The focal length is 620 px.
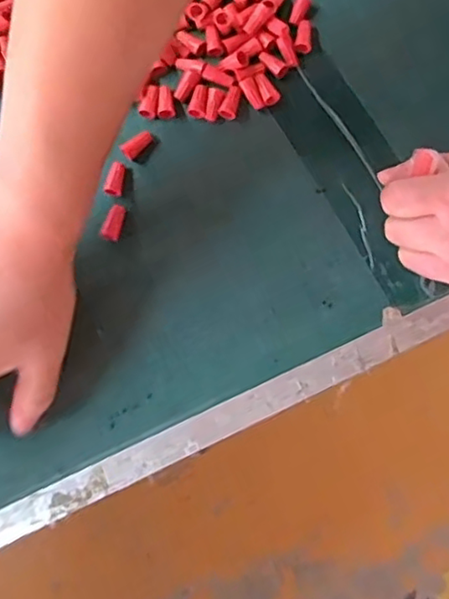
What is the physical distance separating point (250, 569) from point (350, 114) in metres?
0.914

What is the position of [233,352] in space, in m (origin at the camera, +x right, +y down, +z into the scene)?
(0.007, 0.032, 0.417)

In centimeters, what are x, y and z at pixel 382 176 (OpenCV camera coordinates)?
(10.3, -8.0, 38.6)

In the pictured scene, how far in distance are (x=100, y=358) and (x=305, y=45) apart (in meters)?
0.255

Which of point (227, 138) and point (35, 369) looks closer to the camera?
point (35, 369)

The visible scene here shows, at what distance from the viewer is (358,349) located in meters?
0.404

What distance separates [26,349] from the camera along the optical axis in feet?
1.249

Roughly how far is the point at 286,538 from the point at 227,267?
0.841 meters

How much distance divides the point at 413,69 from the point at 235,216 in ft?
0.557

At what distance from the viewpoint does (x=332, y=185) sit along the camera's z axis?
0.418 m

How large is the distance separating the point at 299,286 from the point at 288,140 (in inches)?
4.07

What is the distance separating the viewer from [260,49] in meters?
0.421

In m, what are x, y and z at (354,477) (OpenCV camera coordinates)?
(0.240, 0.311, 1.170)

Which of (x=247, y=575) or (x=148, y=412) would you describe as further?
(x=247, y=575)

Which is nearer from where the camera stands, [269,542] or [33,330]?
[33,330]

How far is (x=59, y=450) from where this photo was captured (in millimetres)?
421

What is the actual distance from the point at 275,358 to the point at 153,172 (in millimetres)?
152

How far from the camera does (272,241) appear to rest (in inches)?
16.64

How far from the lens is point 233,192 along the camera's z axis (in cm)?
43.0

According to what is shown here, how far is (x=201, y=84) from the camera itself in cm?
42.4

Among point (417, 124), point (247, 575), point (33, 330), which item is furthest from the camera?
point (247, 575)

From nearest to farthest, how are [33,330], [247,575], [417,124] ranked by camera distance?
1. [33,330]
2. [417,124]
3. [247,575]

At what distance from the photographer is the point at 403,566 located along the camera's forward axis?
110.9cm
